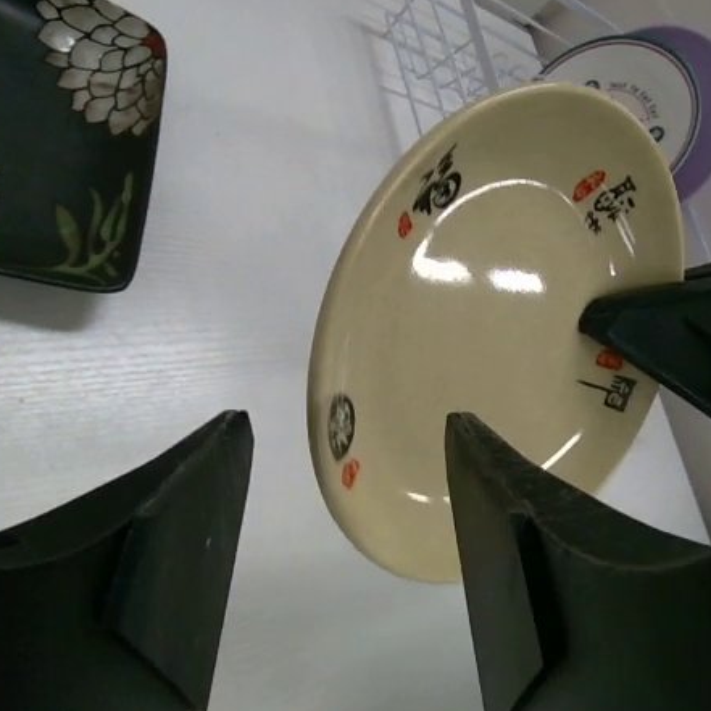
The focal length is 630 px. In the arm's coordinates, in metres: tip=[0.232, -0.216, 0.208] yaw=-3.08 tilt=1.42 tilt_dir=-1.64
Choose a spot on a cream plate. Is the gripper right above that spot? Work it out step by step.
Cream plate: at (532, 207)
Where the gripper would land: (322, 433)
Offset right in the image ~ 0.049 m
Offset up in the image ~ 0.073 m
Image right, in the arm's axes = (cos(yaw), sin(yaw)) = (cos(-3.08), sin(-3.08)) = (-0.998, -0.062)
Image up, in the arm's axes = (-sin(yaw), cos(yaw)) = (0.062, -0.998)
Move = offset right * image right + offset up * image up = 0.049 * (-0.998, -0.062) + 0.073 * (0.062, -0.998) = (-0.044, -0.076) m
Goal = tip + move = (0.232, -0.216) + (-0.044, -0.076) = (0.188, -0.292) m
Length of the move = sqrt((-0.044)**2 + (-0.076)**2) = 0.088 m
Lined up (within 0.02 m)? 0.088 >= 0.02, so no
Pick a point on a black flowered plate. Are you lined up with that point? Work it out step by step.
Black flowered plate: at (5, 86)
Where the gripper would land: (322, 433)
Offset right in the image ~ -0.091 m
Offset up in the image ~ 0.221 m
Image right, in the arm's axes = (cos(yaw), sin(yaw)) = (cos(-3.08), sin(-3.08)) = (-0.998, -0.062)
Image up, in the arm's axes = (-sin(yaw), cos(yaw)) = (0.062, -0.998)
Move = offset right * image right + offset up * image up = -0.091 * (-0.998, -0.062) + 0.221 * (0.062, -0.998) = (0.105, -0.215) m
Goal = tip + move = (0.232, -0.216) + (0.105, -0.215) = (0.337, -0.431) m
Length of the move = sqrt(0.105**2 + (-0.215)**2) = 0.239 m
Lined up (within 0.02 m)? 0.239 >= 0.02, so no
